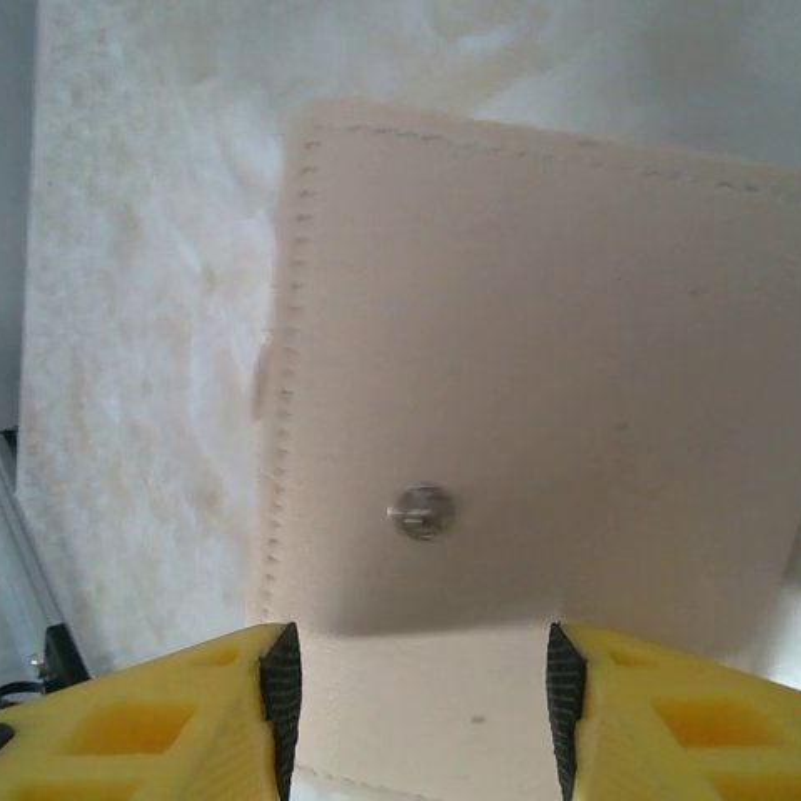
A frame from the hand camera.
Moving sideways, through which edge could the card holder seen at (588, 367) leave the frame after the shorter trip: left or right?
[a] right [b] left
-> a
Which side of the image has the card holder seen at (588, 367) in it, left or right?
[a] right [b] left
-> a
